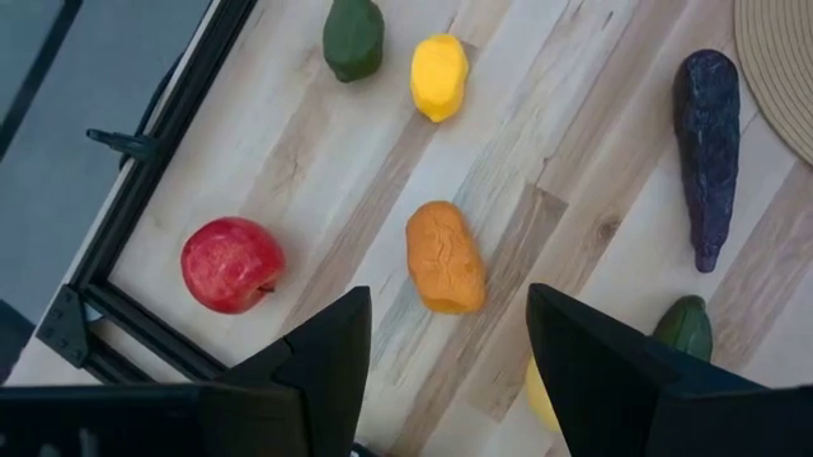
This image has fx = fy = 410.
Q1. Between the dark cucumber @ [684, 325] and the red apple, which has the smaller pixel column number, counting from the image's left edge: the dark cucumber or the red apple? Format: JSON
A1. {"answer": "the red apple"}

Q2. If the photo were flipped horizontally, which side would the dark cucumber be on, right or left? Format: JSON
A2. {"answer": "left"}

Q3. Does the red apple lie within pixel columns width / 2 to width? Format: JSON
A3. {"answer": "no"}

